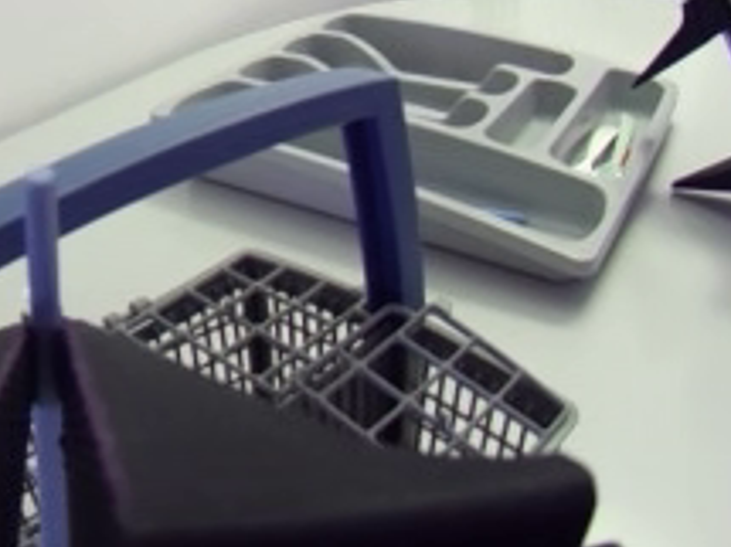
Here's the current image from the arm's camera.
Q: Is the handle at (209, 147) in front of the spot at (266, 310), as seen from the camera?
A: Yes
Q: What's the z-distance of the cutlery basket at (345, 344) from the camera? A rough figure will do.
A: Around 255 millimeters
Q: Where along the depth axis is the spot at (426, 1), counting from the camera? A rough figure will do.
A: Around 974 millimeters
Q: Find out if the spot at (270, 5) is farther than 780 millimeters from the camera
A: Yes
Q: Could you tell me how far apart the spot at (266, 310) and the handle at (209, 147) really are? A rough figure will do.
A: Around 116 millimeters
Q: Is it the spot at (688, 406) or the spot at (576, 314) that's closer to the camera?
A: The spot at (688, 406)
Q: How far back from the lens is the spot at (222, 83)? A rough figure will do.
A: Around 623 millimeters
